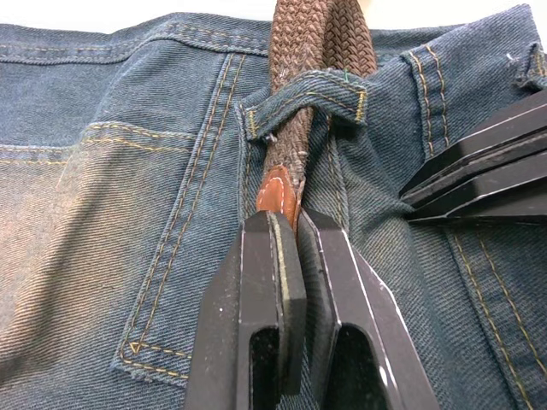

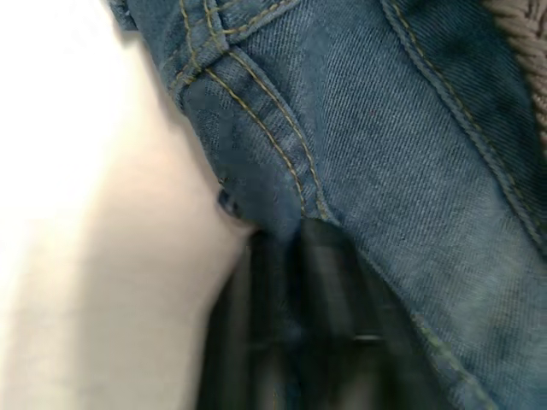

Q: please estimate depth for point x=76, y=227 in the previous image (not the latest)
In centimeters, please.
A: about 12.4 cm
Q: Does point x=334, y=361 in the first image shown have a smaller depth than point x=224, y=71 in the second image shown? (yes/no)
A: yes
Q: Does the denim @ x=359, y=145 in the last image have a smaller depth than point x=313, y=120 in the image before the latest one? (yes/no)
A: yes
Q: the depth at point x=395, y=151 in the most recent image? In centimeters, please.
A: about 9.0 cm
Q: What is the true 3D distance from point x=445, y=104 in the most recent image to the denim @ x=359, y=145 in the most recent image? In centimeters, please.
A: about 2.5 cm
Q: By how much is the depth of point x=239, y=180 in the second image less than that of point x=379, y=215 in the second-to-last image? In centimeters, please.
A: 2.1 cm
